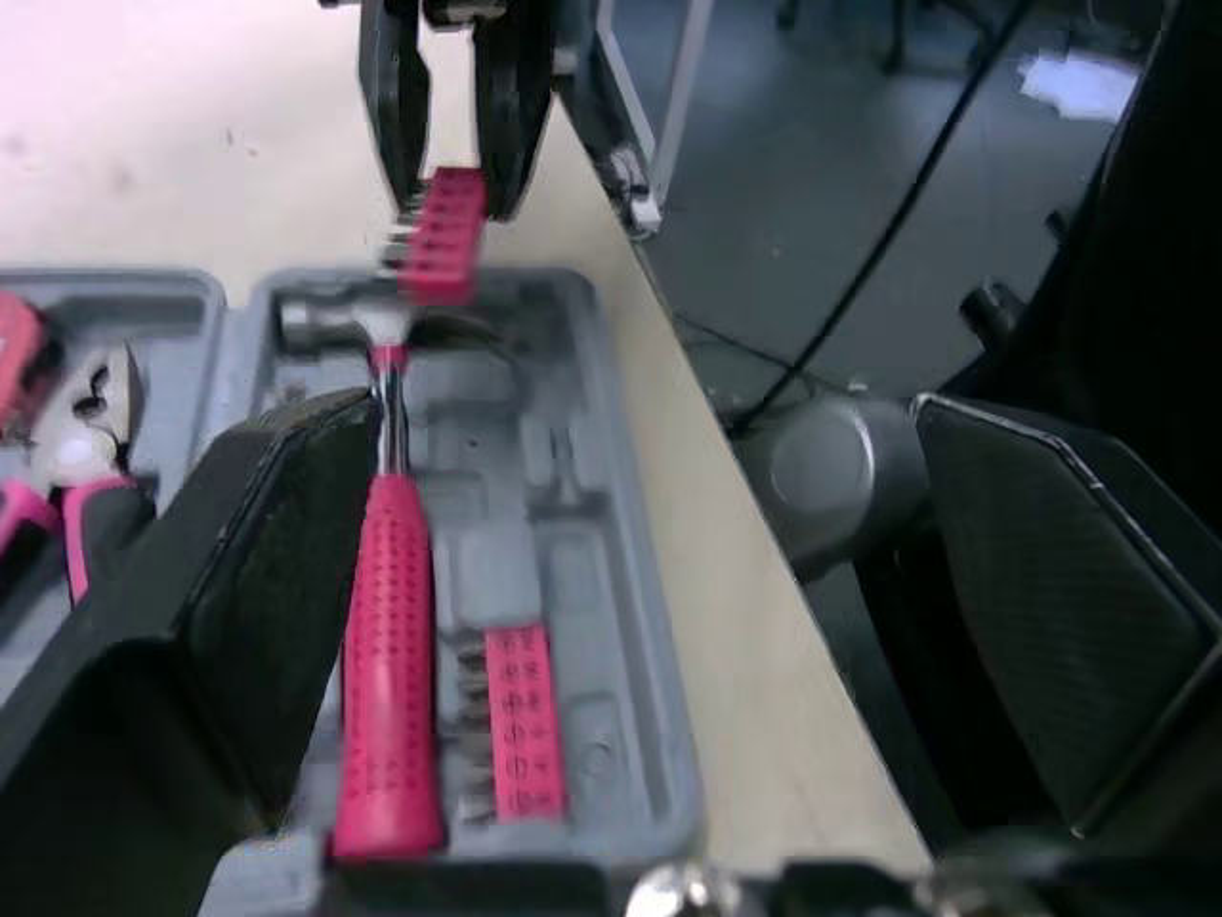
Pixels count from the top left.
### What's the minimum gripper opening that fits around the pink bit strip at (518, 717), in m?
0.016 m

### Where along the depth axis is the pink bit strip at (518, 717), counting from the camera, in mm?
181 mm

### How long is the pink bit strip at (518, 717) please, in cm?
4.5 cm

